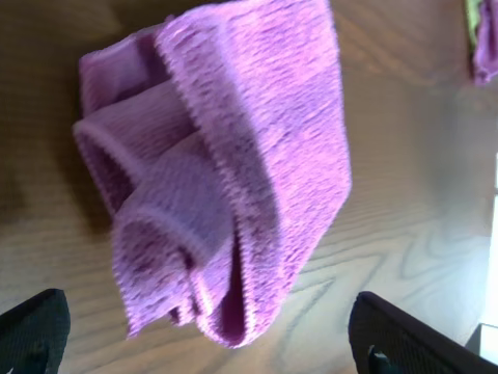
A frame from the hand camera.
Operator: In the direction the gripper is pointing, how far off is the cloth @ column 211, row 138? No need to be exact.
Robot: Approximately 3 centimetres
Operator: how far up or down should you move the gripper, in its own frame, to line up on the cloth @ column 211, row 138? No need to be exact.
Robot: 4 centimetres up
